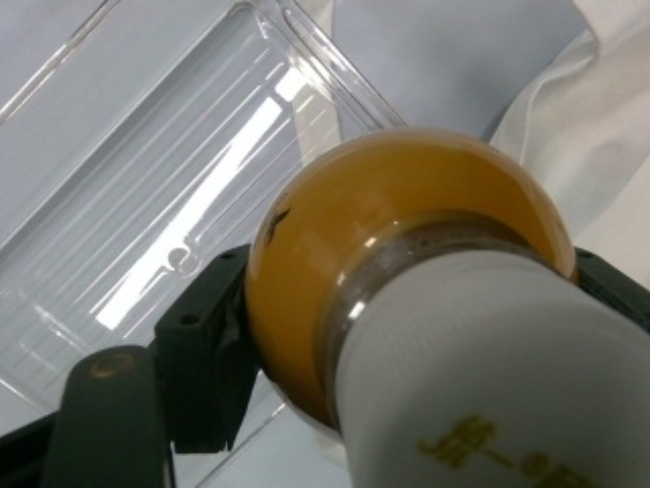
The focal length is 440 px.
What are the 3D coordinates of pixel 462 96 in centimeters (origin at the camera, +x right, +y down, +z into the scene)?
(7.9, -8.4, 24.6)

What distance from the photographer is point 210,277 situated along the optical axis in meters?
0.09

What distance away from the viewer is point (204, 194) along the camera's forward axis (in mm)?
253

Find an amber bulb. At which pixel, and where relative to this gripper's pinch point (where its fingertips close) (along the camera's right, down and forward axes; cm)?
(376, 245), offset (-1.1, -0.6, -4.2)

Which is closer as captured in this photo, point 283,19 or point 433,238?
point 433,238

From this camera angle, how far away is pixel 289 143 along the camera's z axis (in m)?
0.25

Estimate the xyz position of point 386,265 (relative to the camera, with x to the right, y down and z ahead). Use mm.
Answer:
(9, 3, 65)

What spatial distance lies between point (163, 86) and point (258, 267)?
19.7cm

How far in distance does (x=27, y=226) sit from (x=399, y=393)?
0.893ft

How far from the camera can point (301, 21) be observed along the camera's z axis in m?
0.24

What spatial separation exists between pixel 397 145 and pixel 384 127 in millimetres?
177

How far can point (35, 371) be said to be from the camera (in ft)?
0.89

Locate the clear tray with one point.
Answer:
(133, 204)

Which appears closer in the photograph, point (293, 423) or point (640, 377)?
point (640, 377)

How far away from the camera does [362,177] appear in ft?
0.25

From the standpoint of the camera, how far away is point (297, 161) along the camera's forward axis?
0.25 metres

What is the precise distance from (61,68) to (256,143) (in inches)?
4.21

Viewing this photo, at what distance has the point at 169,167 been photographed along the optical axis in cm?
25.0

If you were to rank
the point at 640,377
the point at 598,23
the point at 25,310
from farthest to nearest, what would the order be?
1. the point at 25,310
2. the point at 598,23
3. the point at 640,377
